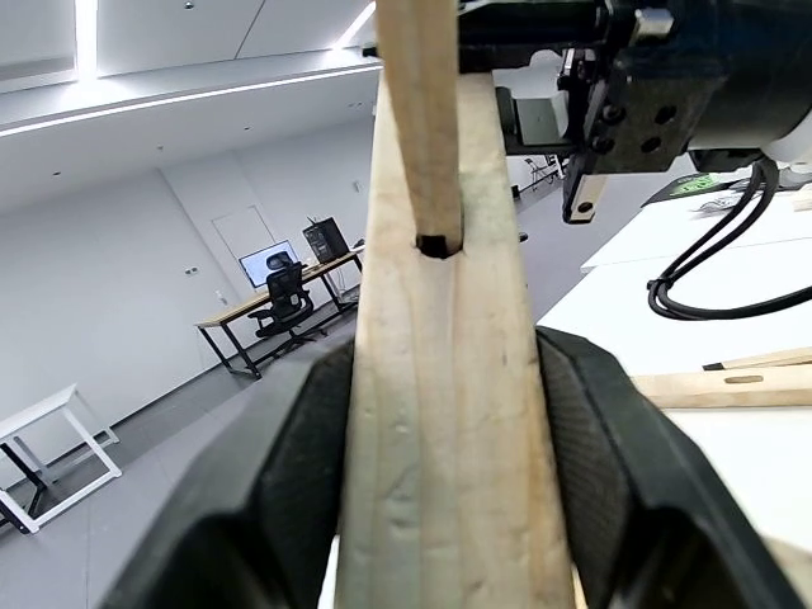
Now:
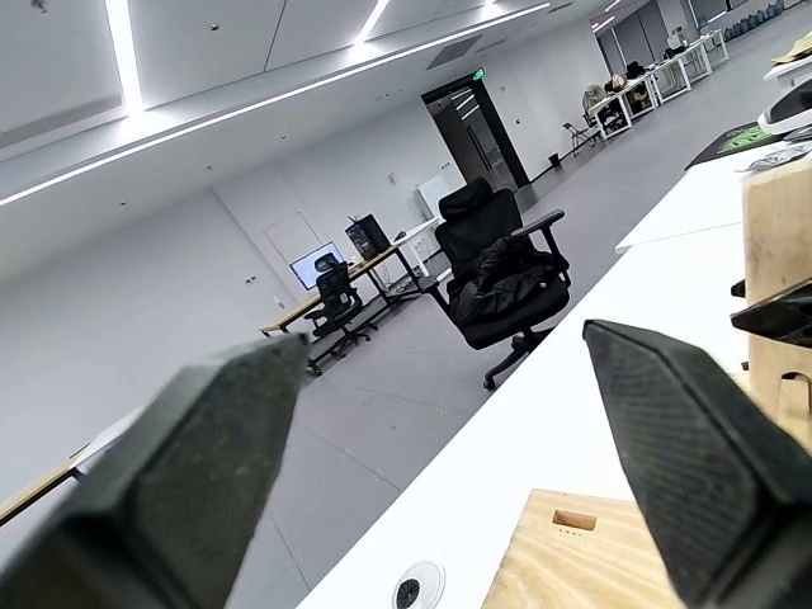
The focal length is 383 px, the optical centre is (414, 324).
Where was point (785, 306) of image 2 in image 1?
moved
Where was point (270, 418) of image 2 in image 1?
on the gripper
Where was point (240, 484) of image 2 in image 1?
on the gripper
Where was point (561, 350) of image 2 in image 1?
hidden
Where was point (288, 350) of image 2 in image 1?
on the gripper
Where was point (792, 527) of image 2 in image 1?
on the gripper
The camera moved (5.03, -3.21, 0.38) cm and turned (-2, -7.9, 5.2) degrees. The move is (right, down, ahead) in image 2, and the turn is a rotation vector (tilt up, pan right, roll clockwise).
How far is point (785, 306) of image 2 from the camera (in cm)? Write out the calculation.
In image 1: it moved, so can't triangulate
Depth ~ 18.3 cm
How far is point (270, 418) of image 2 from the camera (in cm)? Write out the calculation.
In image 1: it moves with the camera, so can't triangulate
Depth ~ 7.7 cm
